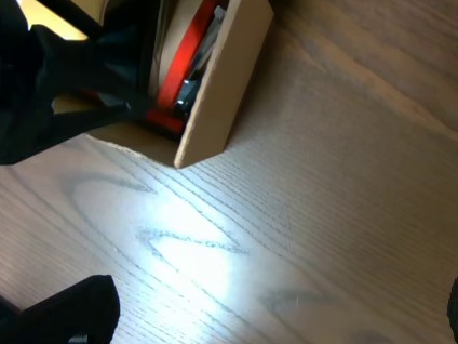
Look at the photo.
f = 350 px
TCP correction for the box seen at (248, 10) (centimetres): left by 2.3, then up by 7.3
the box distance along gripper axis (centimetres): 18.5
